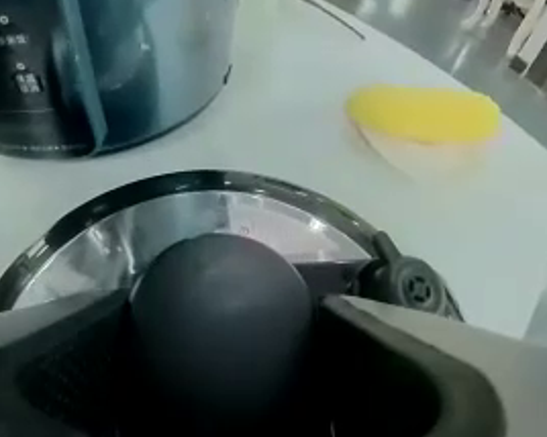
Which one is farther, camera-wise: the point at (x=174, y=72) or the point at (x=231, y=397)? point at (x=174, y=72)
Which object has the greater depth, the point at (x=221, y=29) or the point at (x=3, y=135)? point at (x=221, y=29)
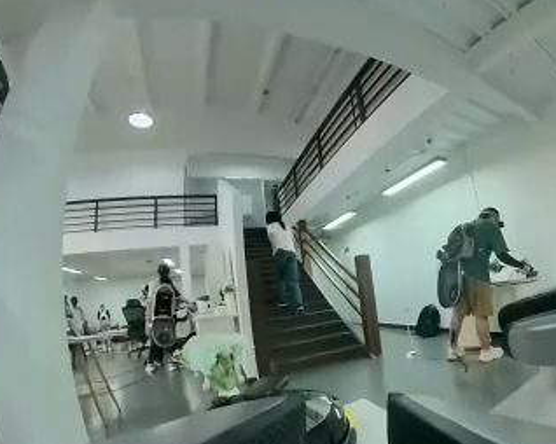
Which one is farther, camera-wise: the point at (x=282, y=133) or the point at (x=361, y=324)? point at (x=282, y=133)
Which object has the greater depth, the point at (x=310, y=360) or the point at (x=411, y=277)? point at (x=411, y=277)
